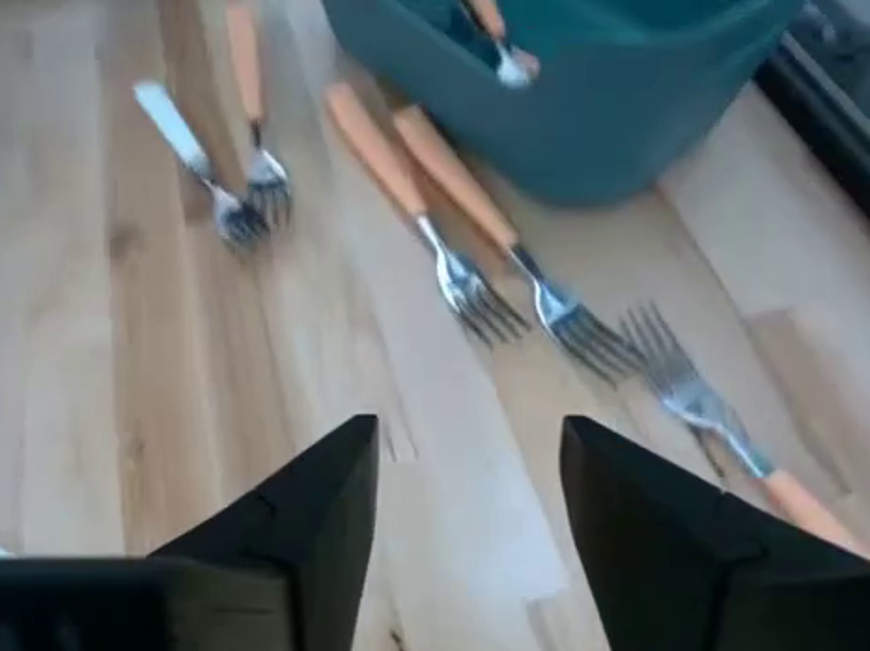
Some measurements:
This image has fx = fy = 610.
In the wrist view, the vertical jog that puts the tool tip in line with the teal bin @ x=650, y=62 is 7.5 cm up.
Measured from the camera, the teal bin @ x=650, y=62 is 24.6 cm away.
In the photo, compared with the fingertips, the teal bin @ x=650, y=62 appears higher.
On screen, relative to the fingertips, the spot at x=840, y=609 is lower.
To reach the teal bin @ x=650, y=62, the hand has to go right.
